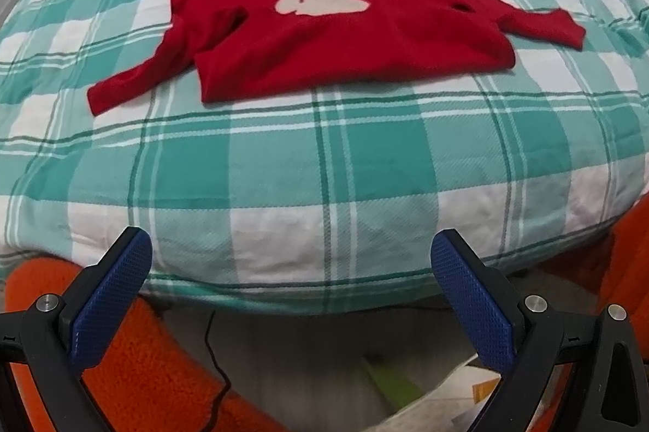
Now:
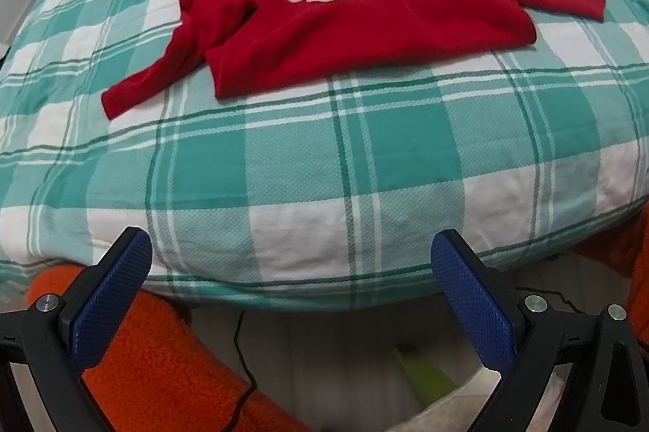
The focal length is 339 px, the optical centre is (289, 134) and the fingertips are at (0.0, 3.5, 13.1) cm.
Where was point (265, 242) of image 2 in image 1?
[244, 244]
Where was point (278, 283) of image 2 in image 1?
[254, 286]
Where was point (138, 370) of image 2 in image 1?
[118, 366]
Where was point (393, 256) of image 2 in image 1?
[367, 263]
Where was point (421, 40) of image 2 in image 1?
[404, 59]
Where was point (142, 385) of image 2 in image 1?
[122, 381]
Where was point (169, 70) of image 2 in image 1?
[157, 70]
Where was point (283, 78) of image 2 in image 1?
[269, 86]
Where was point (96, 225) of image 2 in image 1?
[77, 220]
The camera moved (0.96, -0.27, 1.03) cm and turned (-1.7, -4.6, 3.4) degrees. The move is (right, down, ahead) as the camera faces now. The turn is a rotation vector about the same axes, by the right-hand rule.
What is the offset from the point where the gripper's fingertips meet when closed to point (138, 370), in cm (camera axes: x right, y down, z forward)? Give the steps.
Match in image 1: (118, 366)
Lens distortion: too large to triangulate
Depth by eye ≈ 18.6 cm
Right of the camera ≈ -11.1 cm
Down from the camera ≈ 17.4 cm
Offset = (right, down, depth) - fingertips = (-11.1, 17.4, 18.6) - (0.0, 3.5, 13.1) = (-11.1, 13.9, 5.5) cm
If I closed now, would that point be between the fingertips? no
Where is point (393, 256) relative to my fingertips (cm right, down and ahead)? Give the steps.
Match in image 1: (367, 263)
Lens distortion: too large to triangulate
Depth by eye ≈ 26.7 cm
Right of the camera ≈ 8.9 cm
Down from the camera ≈ 10.4 cm
Offset = (right, down, depth) - fingertips = (8.9, 10.4, 26.7) - (0.0, 3.5, 13.1) = (8.9, 6.9, 13.6) cm
If I closed now, would that point be between the fingertips? no
